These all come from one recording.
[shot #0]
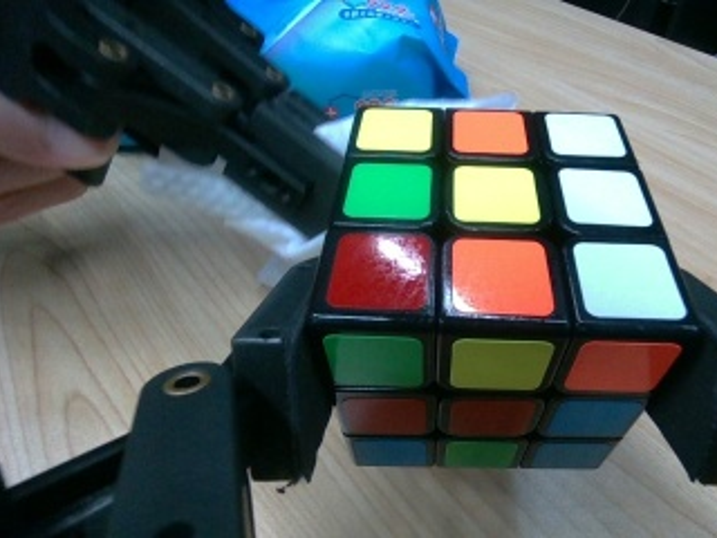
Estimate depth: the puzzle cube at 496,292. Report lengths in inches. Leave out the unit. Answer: 2.9
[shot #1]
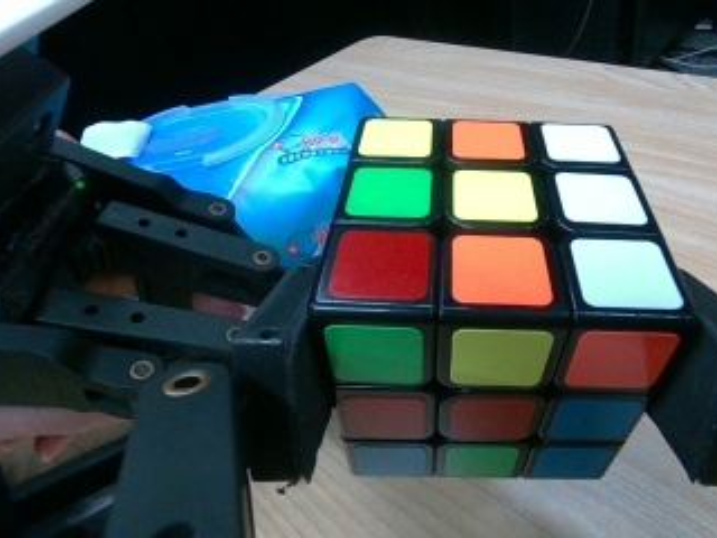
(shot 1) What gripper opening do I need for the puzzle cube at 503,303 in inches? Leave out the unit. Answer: 2.2
